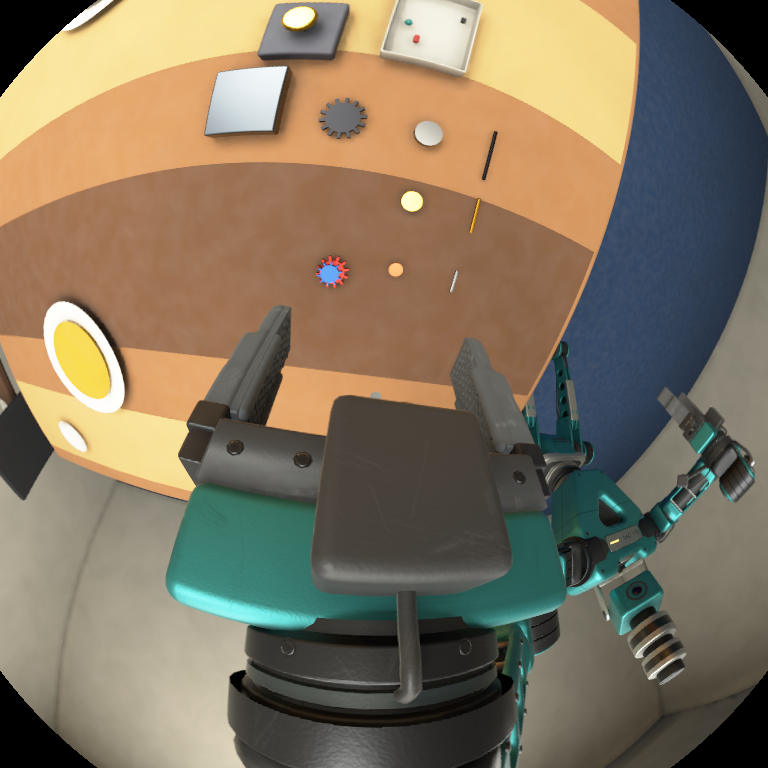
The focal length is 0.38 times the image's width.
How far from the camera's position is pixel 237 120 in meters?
0.217

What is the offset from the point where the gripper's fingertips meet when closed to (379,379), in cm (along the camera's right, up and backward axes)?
(-0.4, -1.5, -34.8)

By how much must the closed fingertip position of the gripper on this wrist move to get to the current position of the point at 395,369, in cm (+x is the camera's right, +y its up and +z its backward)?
(2.4, 0.2, -33.7)

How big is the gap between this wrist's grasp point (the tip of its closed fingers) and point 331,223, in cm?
27.5

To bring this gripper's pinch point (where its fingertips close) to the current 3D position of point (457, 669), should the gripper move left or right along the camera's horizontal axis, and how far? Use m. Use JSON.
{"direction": "right", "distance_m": 0.017}

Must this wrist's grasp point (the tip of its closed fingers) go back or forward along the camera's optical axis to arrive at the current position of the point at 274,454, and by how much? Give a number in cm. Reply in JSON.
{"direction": "back", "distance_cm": 9.0}

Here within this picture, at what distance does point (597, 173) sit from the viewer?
0.286 meters

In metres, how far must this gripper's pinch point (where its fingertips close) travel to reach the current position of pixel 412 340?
0.313

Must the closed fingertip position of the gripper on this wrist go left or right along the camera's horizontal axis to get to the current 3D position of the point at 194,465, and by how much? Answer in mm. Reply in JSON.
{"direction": "left", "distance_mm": 51}

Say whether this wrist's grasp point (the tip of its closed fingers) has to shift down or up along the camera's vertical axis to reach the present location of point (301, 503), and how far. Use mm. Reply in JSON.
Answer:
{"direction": "down", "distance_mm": 50}

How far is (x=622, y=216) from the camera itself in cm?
92.6

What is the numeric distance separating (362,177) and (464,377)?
0.316m

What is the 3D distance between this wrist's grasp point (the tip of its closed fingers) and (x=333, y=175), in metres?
0.292

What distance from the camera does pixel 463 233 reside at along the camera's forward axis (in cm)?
36.0

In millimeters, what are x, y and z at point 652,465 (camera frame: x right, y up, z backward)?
(3043, -924, -2173)

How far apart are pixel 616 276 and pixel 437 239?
145.9 centimetres

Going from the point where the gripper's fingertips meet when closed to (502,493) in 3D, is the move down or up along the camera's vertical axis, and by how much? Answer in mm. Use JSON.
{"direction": "down", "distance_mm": 53}

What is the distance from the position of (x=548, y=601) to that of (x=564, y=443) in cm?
86.1

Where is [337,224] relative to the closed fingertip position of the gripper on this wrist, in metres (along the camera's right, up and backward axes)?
(-0.058, 0.191, -0.187)

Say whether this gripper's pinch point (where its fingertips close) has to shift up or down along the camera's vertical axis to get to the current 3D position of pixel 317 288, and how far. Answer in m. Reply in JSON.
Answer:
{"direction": "up", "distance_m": 0.116}
